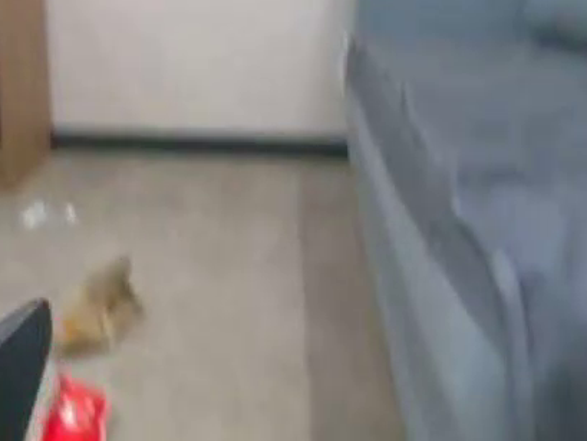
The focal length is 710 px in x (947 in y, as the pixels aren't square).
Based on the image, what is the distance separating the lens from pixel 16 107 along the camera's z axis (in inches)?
66.15

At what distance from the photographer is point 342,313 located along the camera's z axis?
1.190m

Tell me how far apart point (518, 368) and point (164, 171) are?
1489mm

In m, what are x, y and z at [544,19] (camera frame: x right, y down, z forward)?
(0.534, -0.321, 1.512)

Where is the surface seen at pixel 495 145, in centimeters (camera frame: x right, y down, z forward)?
(19.7, -5.5, 69.5)

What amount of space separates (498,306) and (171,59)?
62.02 inches

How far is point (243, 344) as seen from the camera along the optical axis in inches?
43.00

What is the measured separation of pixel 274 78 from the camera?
1.932 meters

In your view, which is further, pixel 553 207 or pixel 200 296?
pixel 200 296

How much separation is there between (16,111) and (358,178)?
902 millimetres

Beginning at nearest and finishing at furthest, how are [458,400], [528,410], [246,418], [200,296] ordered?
[528,410] → [458,400] → [246,418] → [200,296]

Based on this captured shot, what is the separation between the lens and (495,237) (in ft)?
1.648

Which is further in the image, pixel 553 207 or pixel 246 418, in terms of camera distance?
pixel 246 418

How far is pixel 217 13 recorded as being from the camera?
189.3cm

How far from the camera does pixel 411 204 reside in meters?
0.755

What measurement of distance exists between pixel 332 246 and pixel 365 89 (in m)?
0.339

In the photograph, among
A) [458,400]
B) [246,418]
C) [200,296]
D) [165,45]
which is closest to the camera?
[458,400]

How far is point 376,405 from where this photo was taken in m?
0.961

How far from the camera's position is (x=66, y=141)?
6.440 feet

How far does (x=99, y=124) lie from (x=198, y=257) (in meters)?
0.727

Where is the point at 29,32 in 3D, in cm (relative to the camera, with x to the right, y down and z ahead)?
(-66.7, -35.6, 176.6)

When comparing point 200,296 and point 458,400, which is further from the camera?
point 200,296

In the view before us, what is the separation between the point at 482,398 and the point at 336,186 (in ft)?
4.312
